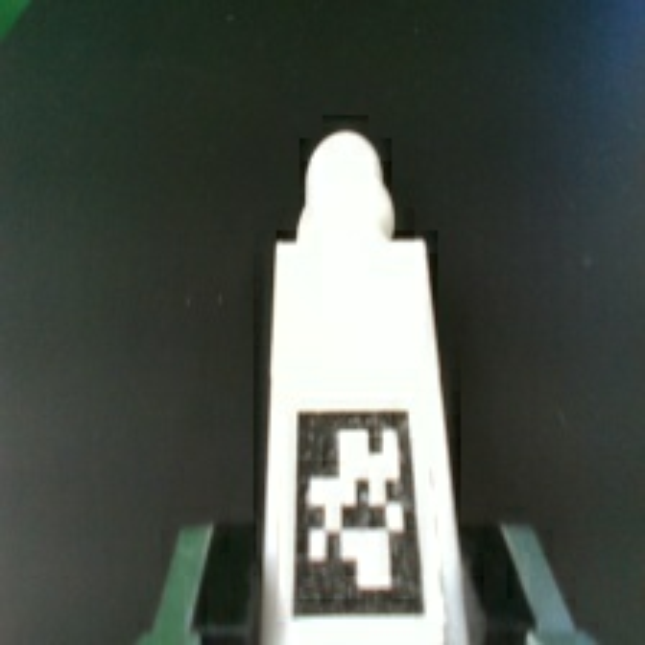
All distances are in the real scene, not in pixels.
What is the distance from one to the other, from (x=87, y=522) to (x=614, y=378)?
0.142m

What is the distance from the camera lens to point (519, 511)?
11.4cm

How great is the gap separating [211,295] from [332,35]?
3.28 inches

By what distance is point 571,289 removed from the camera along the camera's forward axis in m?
0.138

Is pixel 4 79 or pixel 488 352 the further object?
pixel 4 79

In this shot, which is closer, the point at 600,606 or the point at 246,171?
the point at 600,606

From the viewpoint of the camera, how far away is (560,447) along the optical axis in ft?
0.394

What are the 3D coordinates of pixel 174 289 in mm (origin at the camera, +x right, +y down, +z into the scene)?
(-47, -5, 139)

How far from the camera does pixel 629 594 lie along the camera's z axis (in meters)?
0.107

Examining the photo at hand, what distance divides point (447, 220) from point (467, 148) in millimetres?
22

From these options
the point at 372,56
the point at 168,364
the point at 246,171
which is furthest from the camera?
the point at 372,56

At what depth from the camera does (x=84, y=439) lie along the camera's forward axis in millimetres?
122

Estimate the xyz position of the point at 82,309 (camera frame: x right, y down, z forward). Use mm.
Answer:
(-73, -1, 136)

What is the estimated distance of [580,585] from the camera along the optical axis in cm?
10.8

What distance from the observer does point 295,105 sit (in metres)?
0.168

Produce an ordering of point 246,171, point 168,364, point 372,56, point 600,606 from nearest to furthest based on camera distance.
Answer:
point 600,606 < point 168,364 < point 246,171 < point 372,56

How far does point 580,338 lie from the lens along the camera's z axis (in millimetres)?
132

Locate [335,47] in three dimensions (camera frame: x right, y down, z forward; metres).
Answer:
(0.003, -0.060, 0.180)

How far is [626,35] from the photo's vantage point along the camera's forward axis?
18.1cm

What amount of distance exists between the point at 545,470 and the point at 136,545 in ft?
0.340

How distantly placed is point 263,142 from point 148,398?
0.213ft

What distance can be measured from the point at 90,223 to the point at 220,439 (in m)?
0.066

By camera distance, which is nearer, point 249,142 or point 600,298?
point 600,298
